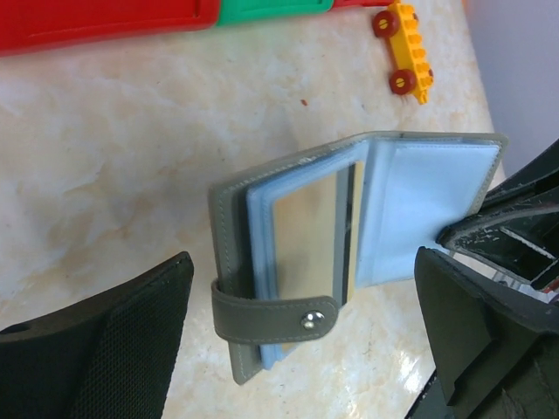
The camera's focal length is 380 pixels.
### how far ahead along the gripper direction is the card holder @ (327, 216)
About 2.4 centimeters.

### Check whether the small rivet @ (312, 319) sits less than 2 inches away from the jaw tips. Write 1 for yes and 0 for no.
1

